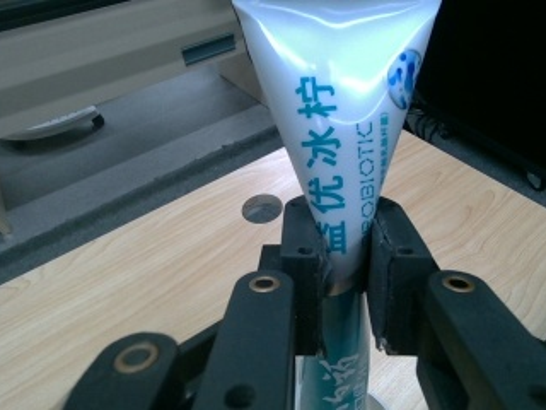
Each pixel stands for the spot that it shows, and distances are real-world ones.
Input: What distance is there between point [425, 316] and point [234, 277]? Tell me briefly.
Output: roughly 12.6 in
Input: Is point [374, 385] farther from the camera than the white tube near [342, 111], or is it the other way around? Tell me briefly.
Output: Probably point [374, 385].
Input: How far away does point [162, 117] sit from the point where this was shot? Tell me briefly.
Output: About 70.8 in.
Input: Report the point-to-point distance between point [311, 323] and the white tube near [342, 111]. Tell me briefly.
Output: Around 1.8 in.
Input: What's the as-the-crow-flies distance from point [342, 60] to point [162, 117]? Tell me briefly.
Output: About 72.8 in.
Input: Along the viewing direction, how far away is point [234, 277]? Tell me briefly.
Output: Looks like 15.0 in.
Input: How far back from the lens is point [342, 60]? Tell me briefly.
Output: 2.8 in or so.
